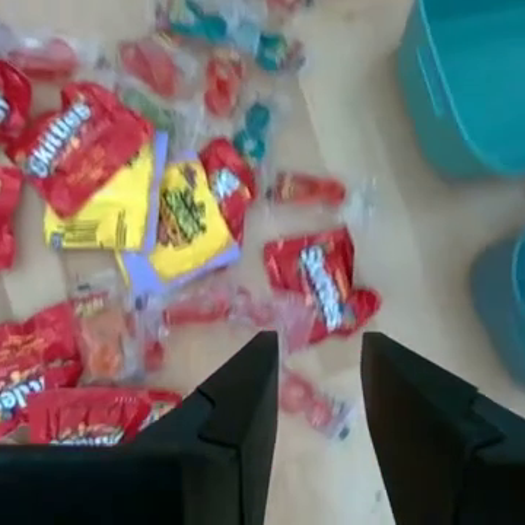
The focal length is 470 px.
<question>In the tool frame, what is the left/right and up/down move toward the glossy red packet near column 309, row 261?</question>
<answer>right 12 mm / down 56 mm</answer>
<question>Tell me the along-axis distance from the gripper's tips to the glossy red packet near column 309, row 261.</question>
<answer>211 mm</answer>
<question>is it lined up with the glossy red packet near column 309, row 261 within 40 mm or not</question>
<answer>no</answer>
